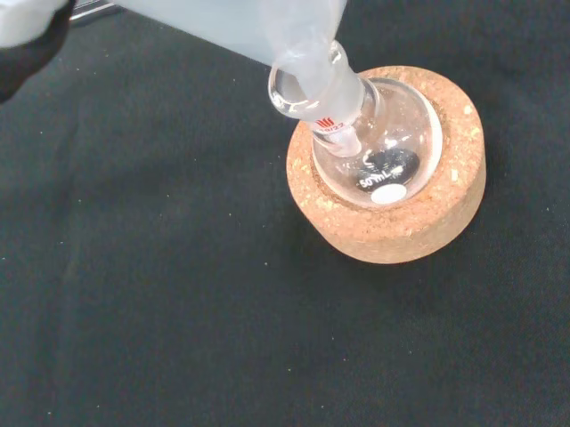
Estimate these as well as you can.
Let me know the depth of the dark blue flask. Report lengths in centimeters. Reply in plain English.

I don't see any dark blue flask in this image.

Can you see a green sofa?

No

Give a pixel on the flask, and its distance along the optical axis in centimeters.

(378, 148), 19.7 cm

